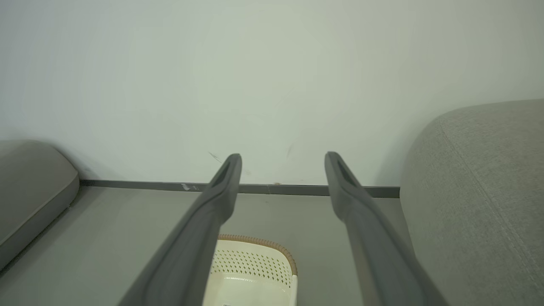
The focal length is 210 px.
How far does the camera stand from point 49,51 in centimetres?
56.0

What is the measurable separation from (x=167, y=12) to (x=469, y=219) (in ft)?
2.02

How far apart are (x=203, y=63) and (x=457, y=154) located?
0.51 metres

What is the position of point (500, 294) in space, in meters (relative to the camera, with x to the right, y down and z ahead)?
(0.208, 0.131, 0.176)

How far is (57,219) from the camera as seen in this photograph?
0.84 meters

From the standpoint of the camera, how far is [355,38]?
1.229 ft

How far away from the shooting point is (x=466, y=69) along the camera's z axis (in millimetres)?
357

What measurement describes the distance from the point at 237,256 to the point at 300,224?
212mm

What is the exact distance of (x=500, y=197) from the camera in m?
0.21

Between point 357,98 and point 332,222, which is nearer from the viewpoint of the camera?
point 357,98

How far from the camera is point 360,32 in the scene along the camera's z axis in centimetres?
36.6

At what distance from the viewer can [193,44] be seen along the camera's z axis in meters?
0.46

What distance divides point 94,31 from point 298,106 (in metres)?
0.54

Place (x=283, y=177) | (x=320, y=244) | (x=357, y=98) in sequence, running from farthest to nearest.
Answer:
(x=283, y=177) > (x=320, y=244) > (x=357, y=98)

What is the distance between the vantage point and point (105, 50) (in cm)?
51.9

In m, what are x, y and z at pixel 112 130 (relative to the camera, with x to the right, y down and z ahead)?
(-0.560, -0.075, 0.711)

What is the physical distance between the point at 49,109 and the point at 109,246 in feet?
1.79

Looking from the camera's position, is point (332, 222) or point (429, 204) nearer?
point (429, 204)

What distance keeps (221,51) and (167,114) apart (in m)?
0.27

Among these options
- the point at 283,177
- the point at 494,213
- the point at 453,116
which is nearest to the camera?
the point at 494,213

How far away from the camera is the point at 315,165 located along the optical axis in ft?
1.94

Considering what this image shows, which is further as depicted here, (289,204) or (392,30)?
(289,204)

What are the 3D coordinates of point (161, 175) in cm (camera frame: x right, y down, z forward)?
(-43.8, 9.3, 80.8)
